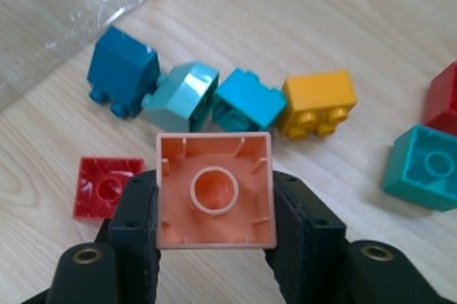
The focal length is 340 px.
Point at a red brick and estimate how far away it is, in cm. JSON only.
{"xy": [107, 188], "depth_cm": 16.7}
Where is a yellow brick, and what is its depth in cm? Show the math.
Pixel: (319, 101)
Opposite edges: (286, 109), (355, 100)
Size in the image = √((355 − 286)² + (109 − 100)²) = 70 px
Actual size ≈ 3.3 cm
Distance = focal length × actual size / size in the image = 340 × 3.3 / 70 = 16.0 cm
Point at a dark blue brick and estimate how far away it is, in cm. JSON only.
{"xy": [121, 70], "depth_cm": 17.7}
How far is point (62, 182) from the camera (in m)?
0.187
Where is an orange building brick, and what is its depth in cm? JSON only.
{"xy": [214, 191], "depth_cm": 9.9}
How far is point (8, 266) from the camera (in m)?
0.175
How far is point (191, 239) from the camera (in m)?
0.095
